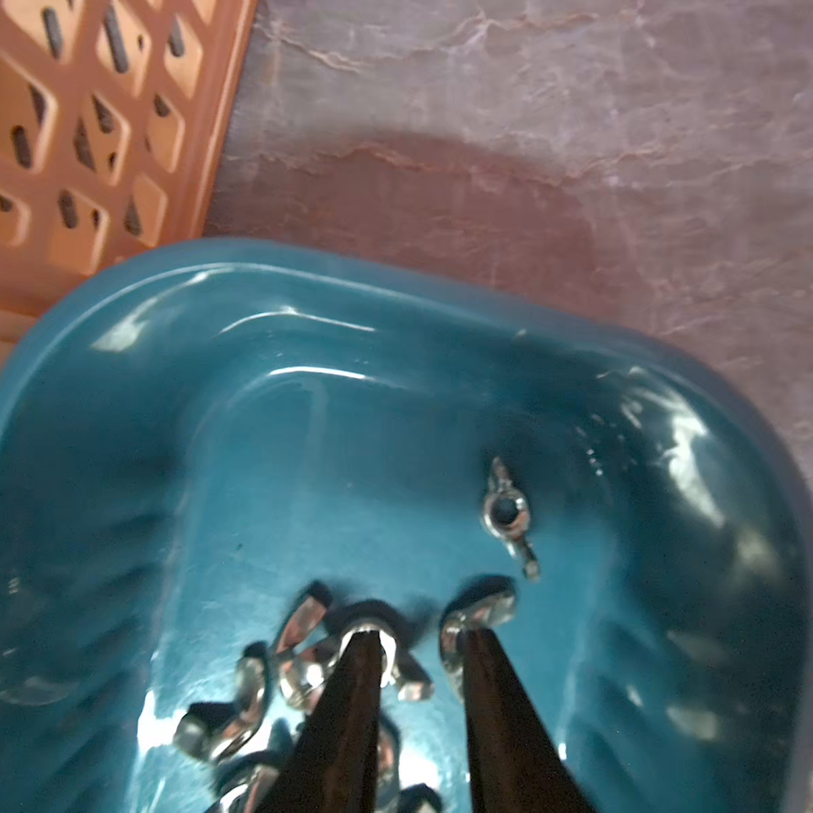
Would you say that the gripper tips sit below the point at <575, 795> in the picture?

No.

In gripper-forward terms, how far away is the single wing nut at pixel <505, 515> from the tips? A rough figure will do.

0.05 m.

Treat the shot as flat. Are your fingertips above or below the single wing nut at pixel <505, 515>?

Below.

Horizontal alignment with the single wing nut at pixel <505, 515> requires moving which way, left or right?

Right.

